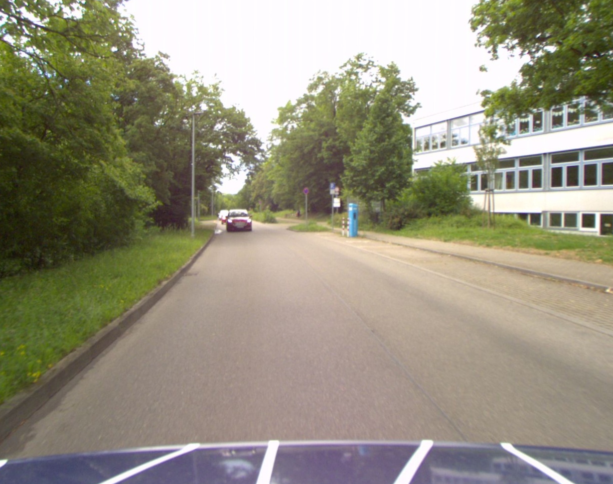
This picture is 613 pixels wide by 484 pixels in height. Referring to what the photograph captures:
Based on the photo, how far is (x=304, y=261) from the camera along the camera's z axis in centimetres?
1443

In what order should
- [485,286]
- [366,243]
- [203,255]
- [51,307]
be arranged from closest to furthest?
1. [51,307]
2. [485,286]
3. [203,255]
4. [366,243]

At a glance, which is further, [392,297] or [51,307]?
[392,297]

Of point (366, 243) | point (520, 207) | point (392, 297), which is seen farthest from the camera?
point (520, 207)

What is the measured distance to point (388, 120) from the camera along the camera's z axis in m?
27.1

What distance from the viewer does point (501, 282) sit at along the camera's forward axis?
9.95 metres

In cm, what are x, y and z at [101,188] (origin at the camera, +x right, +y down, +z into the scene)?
(-619, -161, 1315)

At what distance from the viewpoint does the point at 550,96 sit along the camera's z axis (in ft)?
53.0

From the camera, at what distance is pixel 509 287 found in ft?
30.6

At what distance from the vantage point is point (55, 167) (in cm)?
877

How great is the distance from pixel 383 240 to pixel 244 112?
15630 mm

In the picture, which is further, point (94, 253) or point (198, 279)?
point (94, 253)

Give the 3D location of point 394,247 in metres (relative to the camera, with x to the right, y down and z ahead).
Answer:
(3.44, 0.19, 18.47)

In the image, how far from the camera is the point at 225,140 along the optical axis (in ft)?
98.8

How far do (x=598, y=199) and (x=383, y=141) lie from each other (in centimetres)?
1310

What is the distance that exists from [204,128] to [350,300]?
25.8 meters

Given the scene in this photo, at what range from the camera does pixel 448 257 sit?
568 inches

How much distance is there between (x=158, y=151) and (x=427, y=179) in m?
15.6

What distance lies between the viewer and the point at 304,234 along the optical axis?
94.8ft

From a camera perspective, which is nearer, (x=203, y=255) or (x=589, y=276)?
(x=589, y=276)

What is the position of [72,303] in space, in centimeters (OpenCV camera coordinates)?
(-362, 95, 678)

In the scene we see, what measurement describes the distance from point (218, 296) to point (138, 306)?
2.02 m

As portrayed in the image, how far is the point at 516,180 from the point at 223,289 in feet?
106
